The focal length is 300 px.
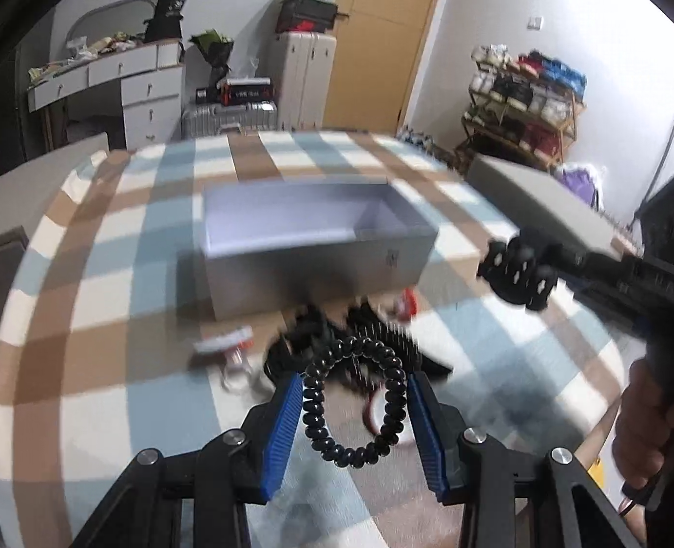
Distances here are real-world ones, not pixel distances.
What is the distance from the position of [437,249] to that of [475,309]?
0.301 ft

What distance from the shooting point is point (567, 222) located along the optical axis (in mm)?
403

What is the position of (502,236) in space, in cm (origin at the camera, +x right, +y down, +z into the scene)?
(24.5, -6.1, 39.8)

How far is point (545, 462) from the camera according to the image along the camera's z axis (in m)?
0.05

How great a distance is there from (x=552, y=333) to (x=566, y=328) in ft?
0.11

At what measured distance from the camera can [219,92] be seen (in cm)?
124.1

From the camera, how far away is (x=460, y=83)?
1.78m

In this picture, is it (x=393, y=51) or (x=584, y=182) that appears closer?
(x=584, y=182)

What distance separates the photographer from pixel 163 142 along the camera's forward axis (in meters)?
1.37

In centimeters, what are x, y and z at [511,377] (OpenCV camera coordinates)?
(14.8, 8.4, 21.2)

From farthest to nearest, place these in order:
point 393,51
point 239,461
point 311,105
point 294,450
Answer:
point 393,51
point 311,105
point 294,450
point 239,461

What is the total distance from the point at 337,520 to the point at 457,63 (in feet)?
8.37

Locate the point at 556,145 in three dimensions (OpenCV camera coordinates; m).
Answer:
(1.069, -0.685, 1.100)

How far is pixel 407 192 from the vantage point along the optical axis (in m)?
0.44

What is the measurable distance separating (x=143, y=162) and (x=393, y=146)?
1.677 feet

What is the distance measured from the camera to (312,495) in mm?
133

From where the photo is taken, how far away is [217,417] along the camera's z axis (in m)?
0.16

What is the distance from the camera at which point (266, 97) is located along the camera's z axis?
126.9 cm

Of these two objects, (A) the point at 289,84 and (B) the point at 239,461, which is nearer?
(B) the point at 239,461

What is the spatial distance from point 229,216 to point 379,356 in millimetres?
204

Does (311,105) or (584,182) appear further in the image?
(311,105)

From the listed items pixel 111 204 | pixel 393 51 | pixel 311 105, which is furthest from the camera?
pixel 393 51

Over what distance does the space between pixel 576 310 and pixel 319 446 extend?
0.38m
